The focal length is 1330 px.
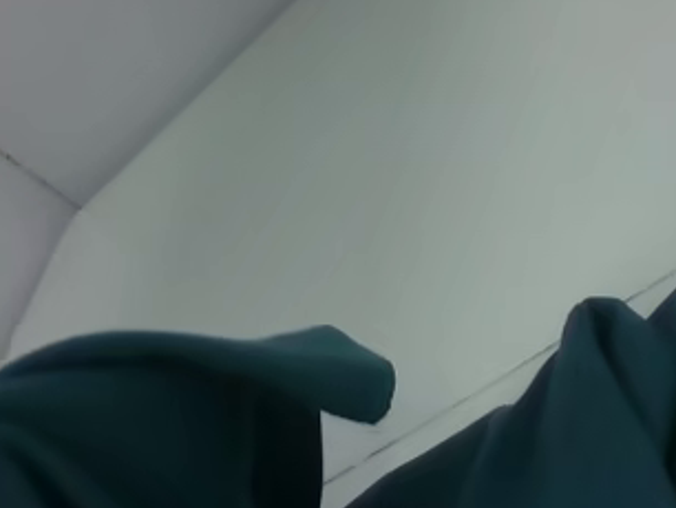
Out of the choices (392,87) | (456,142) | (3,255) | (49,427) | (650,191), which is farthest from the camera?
(3,255)

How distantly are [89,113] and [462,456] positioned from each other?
0.840 metres

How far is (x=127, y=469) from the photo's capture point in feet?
1.258

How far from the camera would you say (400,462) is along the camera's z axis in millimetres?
507

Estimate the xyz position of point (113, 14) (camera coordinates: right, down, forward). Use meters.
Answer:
(-0.187, -0.200, 1.132)

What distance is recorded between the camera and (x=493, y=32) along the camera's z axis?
2.314 ft

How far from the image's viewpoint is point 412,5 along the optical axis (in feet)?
2.777

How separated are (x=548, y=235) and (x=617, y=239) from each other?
0.155ft

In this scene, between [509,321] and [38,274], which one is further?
[38,274]

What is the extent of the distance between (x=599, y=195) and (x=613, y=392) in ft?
0.497

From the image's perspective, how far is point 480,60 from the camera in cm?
69.6

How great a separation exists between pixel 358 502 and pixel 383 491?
1.3 centimetres

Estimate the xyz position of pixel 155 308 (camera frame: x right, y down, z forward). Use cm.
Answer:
(-12.2, 3.6, 89.9)

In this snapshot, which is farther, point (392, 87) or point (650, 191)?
point (392, 87)

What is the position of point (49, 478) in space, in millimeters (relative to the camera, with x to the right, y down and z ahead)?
(-78, 61, 367)

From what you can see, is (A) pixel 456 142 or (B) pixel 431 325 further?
(A) pixel 456 142

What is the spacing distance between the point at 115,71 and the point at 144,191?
11.6 centimetres

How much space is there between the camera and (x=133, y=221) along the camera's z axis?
110.1 centimetres

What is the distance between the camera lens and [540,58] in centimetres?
63.2

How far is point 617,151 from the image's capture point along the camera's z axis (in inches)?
20.39

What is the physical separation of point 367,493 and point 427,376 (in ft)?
0.247

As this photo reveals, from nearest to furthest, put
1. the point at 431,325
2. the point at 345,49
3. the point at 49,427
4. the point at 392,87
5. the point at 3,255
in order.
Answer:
the point at 49,427 → the point at 431,325 → the point at 392,87 → the point at 345,49 → the point at 3,255

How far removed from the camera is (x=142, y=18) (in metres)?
1.130
